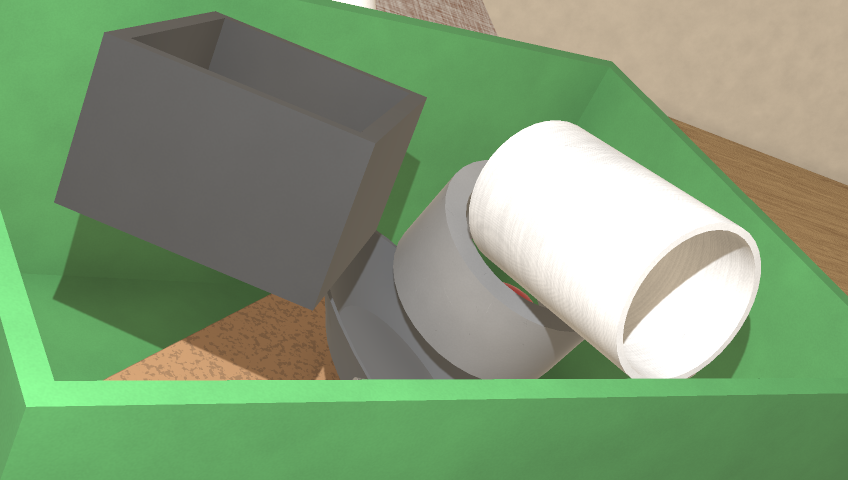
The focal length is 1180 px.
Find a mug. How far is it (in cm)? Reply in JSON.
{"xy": [606, 244], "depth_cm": 44.9}
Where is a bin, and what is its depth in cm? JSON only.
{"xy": [238, 151], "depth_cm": 40.1}
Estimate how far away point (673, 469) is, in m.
0.43
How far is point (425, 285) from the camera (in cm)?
54.2
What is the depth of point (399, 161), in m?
0.50
